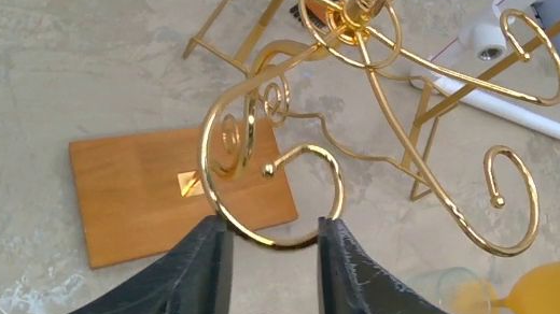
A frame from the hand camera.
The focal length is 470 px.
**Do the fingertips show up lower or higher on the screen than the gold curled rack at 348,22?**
lower

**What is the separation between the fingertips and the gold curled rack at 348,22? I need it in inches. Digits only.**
4.7

